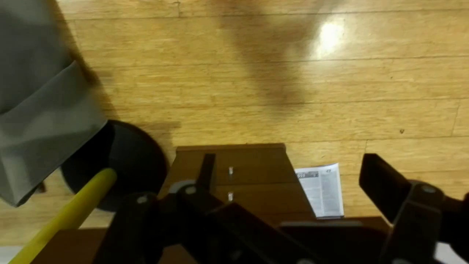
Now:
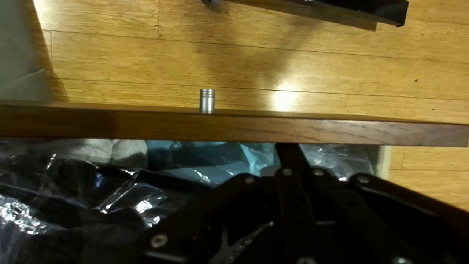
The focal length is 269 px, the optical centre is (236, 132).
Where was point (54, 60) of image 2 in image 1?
[83, 50]
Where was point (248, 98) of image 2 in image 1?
[278, 71]
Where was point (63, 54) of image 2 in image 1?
[90, 42]
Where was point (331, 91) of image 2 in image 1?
[372, 56]
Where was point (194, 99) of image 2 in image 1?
[222, 77]
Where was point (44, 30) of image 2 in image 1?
[68, 21]
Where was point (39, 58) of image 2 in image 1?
[68, 50]
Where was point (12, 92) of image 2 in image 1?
[52, 89]
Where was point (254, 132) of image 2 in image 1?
out of view
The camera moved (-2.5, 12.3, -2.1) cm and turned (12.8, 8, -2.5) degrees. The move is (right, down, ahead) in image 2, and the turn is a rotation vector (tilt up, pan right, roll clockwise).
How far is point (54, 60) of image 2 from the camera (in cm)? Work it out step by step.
Same point in image 1: (83, 50)
Lens distortion: small
Corrected for the turn = (83, 50) rotated by (-12.8, -8, 2.5) degrees = (40, 100)
Disparity in y = 100 − 60 = 40 px
Pixels from centre = 100 − 132 = -32 px
Depth = (focal length × move down − pixels from centre × move ahead) / disparity = (269 × 12.3 − (-32) × (-2.1)) / 40 = (3308.7 − 67.2) / 40 = 3241.5 / 40 = 81.0 cm
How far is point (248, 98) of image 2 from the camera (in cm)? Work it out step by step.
Same point in image 1: (278, 71)
Lens distortion: small
Corrected for the turn = (278, 71) rotated by (-12.8, -8, 2.5) degrees = (241, 134)
Disparity in y = 134 − 98 = 36 px
Pixels from centre = 134 − 132 = 2 px
Depth = (focal length × move down − pixels from centre × move ahead) / disparity = (269 × 12.3 − 2 × (-2.1)) / 36 = (3308.7 − (-4.2)) / 36 = 3312.9 / 36 = 92.0 cm
